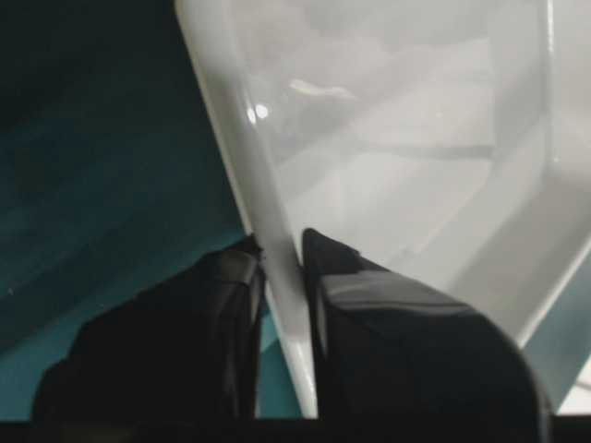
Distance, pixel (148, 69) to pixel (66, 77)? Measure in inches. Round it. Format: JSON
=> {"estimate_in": 1}
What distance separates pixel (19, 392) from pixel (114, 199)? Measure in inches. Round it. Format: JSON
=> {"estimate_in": 2}
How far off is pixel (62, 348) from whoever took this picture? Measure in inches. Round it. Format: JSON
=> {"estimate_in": 6}
